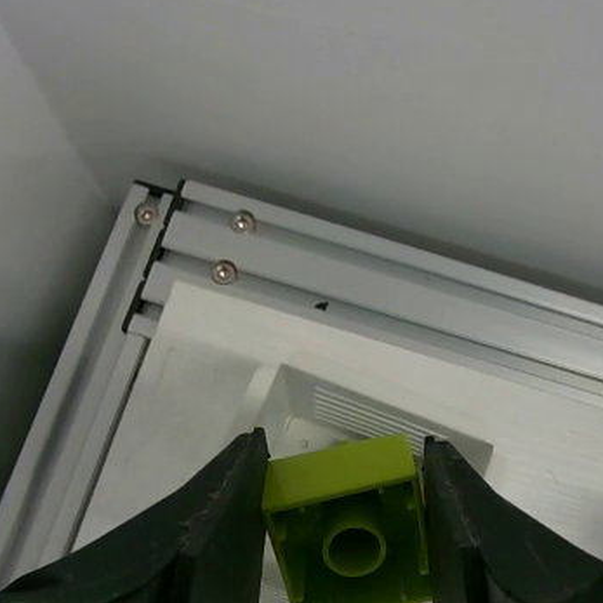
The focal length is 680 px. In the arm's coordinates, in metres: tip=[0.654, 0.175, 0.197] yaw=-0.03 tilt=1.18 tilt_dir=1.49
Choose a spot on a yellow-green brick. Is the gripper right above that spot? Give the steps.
Yellow-green brick: at (348, 549)
Where the gripper would land: (347, 453)
Error right in the picture ≈ 0.000 m
Error up in the picture ≈ -0.020 m
Picture right, in the arm's axes = (cos(yaw), sin(yaw)) = (cos(-0.03), sin(-0.03)) = (1.000, -0.030)
Picture up, in the arm's axes = (-sin(yaw), cos(yaw)) = (0.030, 1.000)
Move = error right · picture right + error up · picture up = 0.000 · (1.000, -0.030) + (-0.020) · (0.030, 1.000) = (-0.001, -0.020) m
Goal = tip + move = (0.654, 0.175) + (-0.001, -0.020) = (0.653, 0.155) m
Distance to move = √((-0.001)² + (-0.020)²) = 0.02002 m
Lined up (within 0.02 m)? 0.02002 ≥ 0.02, so no
